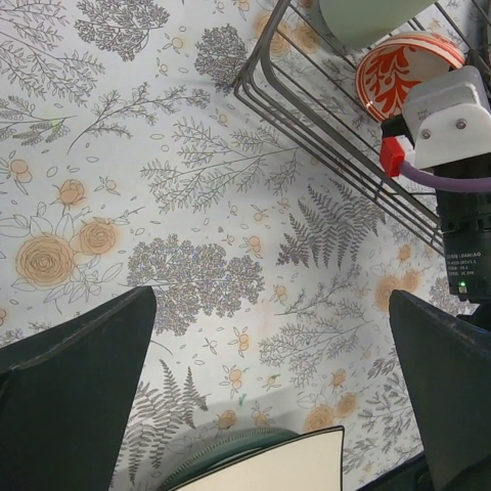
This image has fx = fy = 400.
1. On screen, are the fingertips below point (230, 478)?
no
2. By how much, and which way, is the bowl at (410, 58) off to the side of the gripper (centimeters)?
13.3 cm right
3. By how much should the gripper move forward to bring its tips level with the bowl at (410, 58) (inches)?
around 12.3 in
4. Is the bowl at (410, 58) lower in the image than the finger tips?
no
